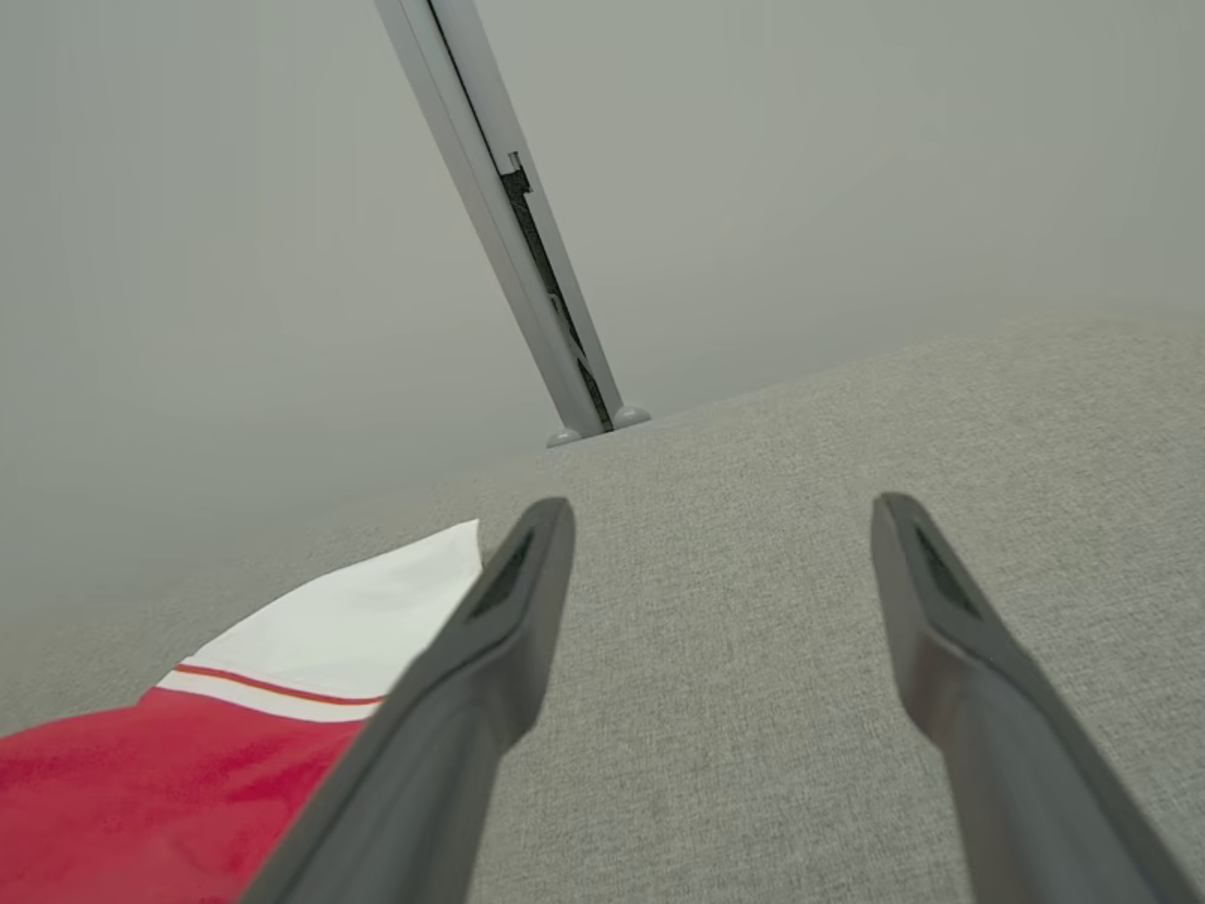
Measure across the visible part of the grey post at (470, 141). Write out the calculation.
Actual span ≈ 6.8 cm
Edge pixels: (442, 153), (517, 123)
Apparent span = sqrt((517 - 442)^2 + (153 - 123)^2) = 81 px
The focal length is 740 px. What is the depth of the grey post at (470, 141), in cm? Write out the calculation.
Depth = focal length * actual span / apparent span = 740 * 6.8 / 81 = 62.1 cm
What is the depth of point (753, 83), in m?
0.619
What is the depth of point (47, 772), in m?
0.268
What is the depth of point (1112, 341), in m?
0.405
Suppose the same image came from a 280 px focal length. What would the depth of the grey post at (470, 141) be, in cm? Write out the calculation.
Depth = focal length * actual span / apparent span = 280 * 6.8 / 81 = 23.5 cm
